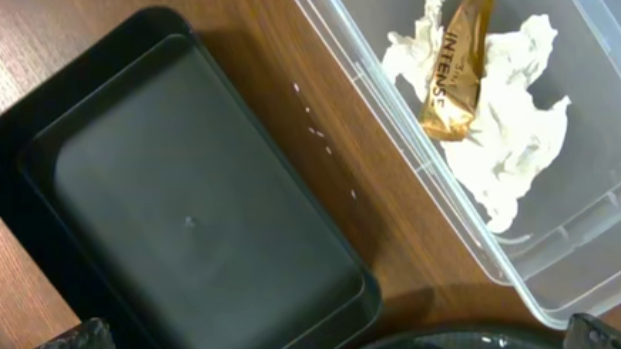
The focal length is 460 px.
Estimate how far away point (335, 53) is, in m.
0.35
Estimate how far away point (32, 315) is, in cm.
36.3
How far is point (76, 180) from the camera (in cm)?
35.6
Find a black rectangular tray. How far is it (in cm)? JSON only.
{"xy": [147, 193], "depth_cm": 35.8}
